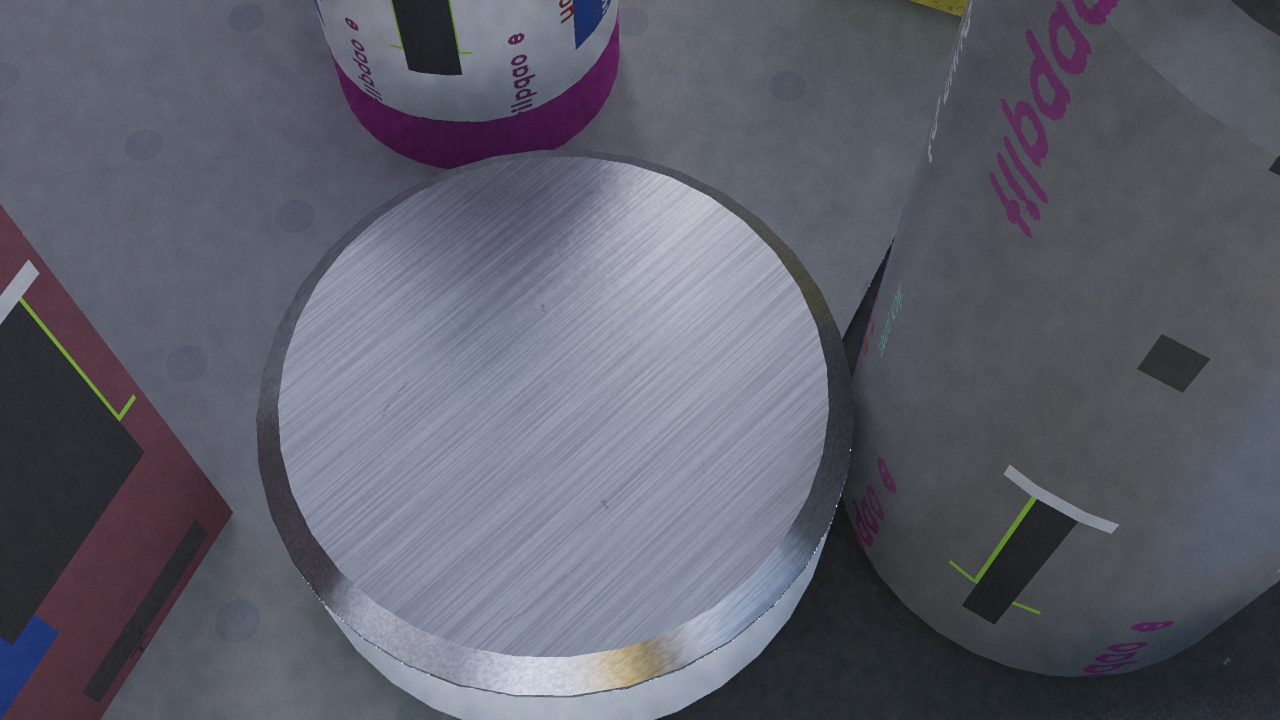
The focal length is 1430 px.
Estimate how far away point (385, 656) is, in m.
0.19
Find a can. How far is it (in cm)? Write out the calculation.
Location: (557, 437)
Opposite edges: (257, 434), (852, 434)
Apparent size = 852 - 257 = 595 px
Real size ≈ 8.3 cm
Distance = focal length · real size / apparent size = 1430 · 8.3 / 595 = 19.9 cm
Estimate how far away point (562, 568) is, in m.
0.19
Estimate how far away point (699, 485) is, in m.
0.19
